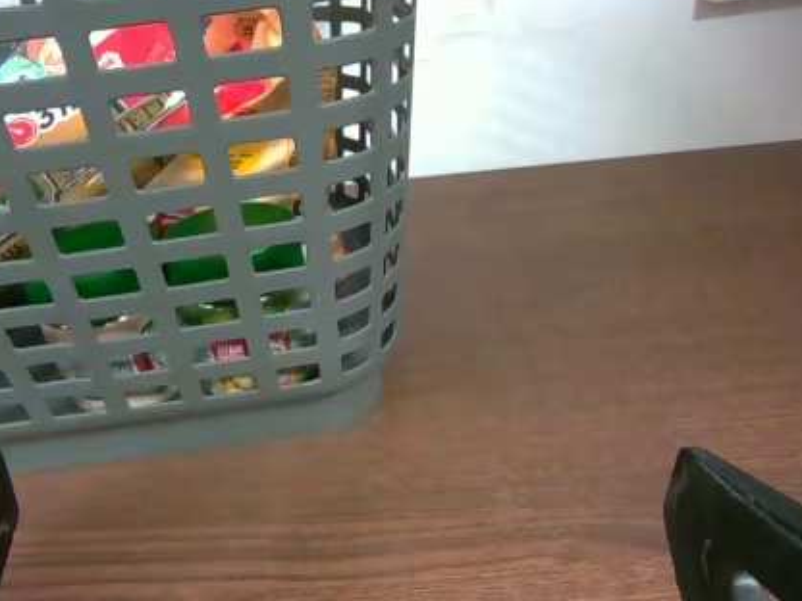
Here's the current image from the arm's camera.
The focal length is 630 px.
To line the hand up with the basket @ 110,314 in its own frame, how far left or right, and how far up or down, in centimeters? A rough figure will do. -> Left: 10 cm, down: 7 cm.
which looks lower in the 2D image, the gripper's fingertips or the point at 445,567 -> The point at 445,567.
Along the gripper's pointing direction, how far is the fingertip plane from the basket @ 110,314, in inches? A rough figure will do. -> About 6 in.
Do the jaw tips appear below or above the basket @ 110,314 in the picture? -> Below.
